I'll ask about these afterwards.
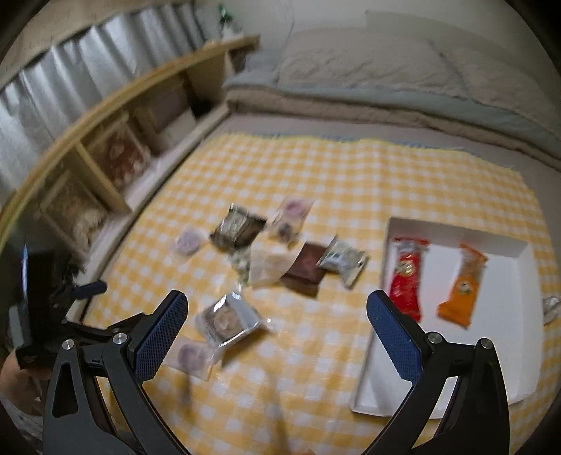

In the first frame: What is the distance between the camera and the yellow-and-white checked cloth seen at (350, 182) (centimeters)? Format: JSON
{"result_cm": 40.7}
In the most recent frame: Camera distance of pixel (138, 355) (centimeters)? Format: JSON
{"result_cm": 5.8}
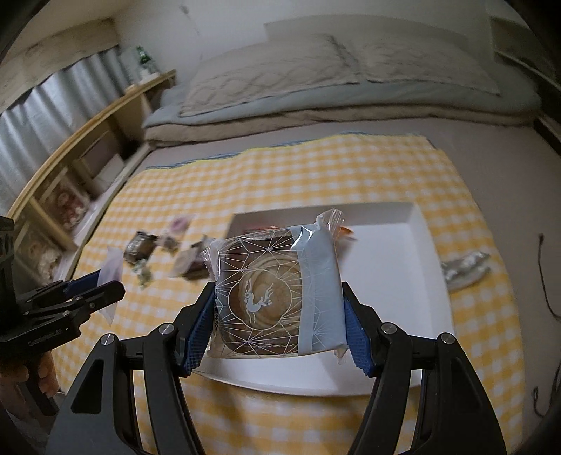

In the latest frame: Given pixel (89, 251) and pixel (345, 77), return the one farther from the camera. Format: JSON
{"result": "pixel (345, 77)"}
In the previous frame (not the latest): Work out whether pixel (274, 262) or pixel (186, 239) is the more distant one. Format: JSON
{"result": "pixel (186, 239)"}
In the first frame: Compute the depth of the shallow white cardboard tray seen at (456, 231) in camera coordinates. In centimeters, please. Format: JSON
{"result_cm": 24.7}
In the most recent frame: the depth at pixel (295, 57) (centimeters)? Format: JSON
{"result_cm": 63.9}
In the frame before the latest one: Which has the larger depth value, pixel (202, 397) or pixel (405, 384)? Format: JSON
{"result": "pixel (202, 397)"}
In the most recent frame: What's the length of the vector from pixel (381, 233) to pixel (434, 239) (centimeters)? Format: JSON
{"result_cm": 9.9}
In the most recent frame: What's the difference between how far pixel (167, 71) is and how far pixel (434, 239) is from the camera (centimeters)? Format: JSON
{"result_cm": 57.1}
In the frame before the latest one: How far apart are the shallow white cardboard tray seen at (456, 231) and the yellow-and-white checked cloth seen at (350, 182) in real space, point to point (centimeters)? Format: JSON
{"result_cm": 22.7}
